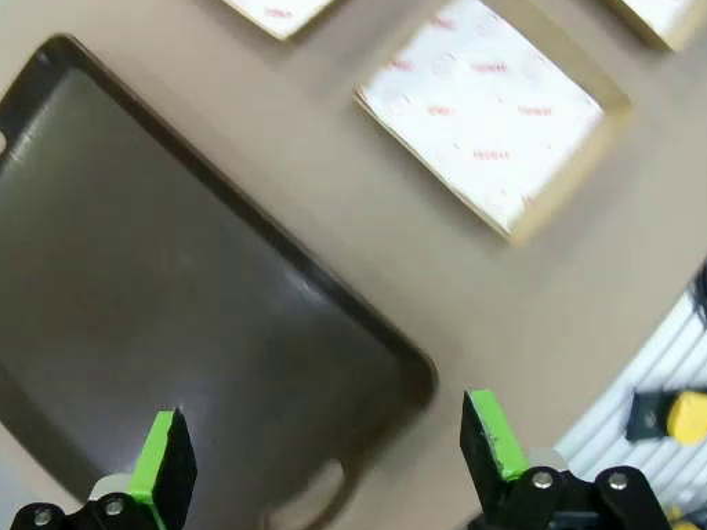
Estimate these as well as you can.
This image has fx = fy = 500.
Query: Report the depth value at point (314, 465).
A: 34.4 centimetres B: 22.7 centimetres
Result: A
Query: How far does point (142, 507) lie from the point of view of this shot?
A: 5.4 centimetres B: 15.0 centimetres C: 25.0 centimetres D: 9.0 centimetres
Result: D
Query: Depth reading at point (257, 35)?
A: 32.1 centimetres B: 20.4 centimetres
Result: A
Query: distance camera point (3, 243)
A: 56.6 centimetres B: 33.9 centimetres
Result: B
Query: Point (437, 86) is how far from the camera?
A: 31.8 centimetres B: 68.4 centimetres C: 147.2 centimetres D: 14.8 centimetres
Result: A
